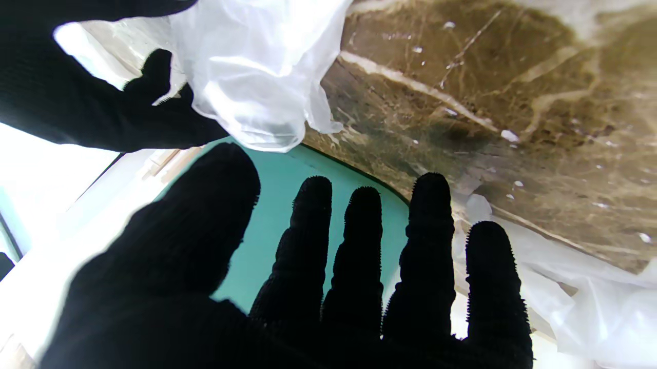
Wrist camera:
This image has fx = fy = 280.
The depth of pixel x=591, y=255 is 0.141 metres.
Of pixel x=484, y=136 and pixel x=635, y=154, the one sitting further away is pixel x=484, y=136.
A straight line from pixel x=591, y=255 to pixel x=399, y=50 would be 0.142 metres long.
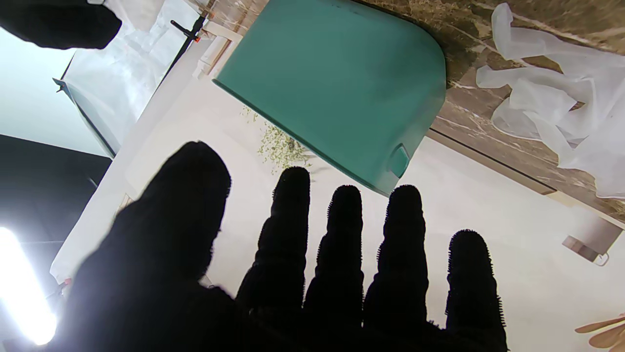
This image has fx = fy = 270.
The depth of pixel x=217, y=106 is 0.875 metres.
Of pixel x=451, y=123 and pixel x=528, y=126, the one sitting further away is pixel x=451, y=123.
A straight line from pixel x=19, y=216 to pixel x=38, y=20 would be 3.039 metres long.
